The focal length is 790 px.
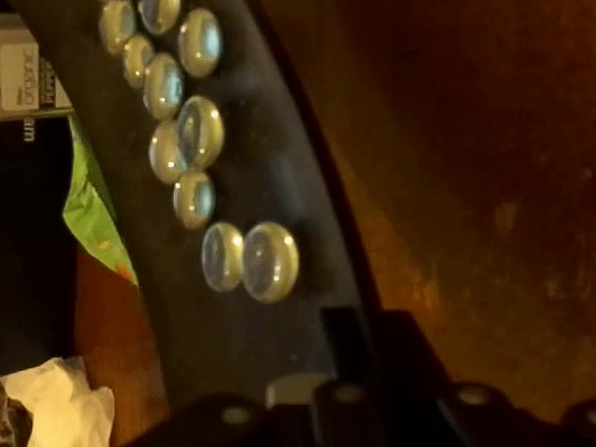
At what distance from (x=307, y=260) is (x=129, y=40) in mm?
95

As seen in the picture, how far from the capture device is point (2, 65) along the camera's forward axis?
0.348 metres

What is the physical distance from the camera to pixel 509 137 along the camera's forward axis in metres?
0.237

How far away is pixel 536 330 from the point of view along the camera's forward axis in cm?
23.8

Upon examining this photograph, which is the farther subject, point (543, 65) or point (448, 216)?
point (448, 216)

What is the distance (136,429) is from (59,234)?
5.24 inches

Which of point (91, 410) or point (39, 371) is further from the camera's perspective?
point (39, 371)

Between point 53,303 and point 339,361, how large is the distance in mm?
414

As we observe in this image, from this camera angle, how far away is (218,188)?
200 millimetres

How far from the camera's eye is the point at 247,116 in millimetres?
186

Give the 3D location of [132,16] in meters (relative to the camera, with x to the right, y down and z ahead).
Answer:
(-0.047, -0.058, 0.223)

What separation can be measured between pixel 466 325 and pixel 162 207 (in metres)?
0.105

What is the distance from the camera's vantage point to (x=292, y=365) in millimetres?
181

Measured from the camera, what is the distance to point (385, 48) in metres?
0.270

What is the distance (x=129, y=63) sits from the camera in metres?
0.228

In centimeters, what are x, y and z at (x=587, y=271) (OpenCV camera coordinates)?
(7.7, 1.3, 22.3)

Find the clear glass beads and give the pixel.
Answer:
[164,86]

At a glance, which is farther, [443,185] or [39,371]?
[39,371]
